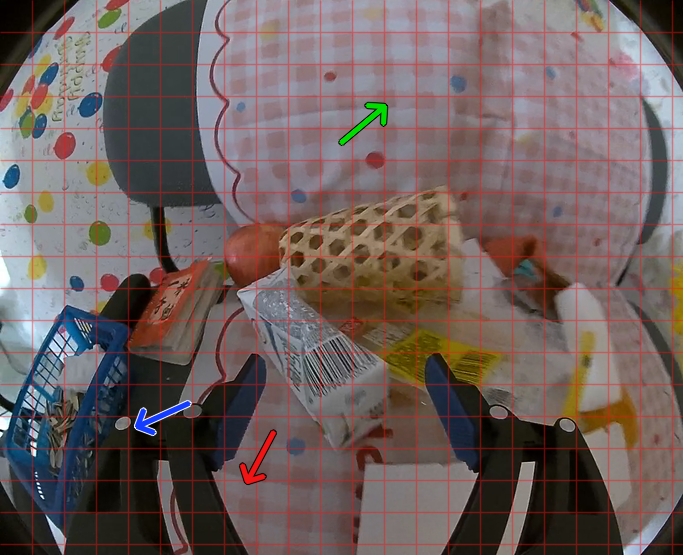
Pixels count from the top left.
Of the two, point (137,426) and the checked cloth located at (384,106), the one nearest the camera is point (137,426).
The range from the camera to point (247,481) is 12.5 cm.
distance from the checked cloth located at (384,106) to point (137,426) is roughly 24.0 cm
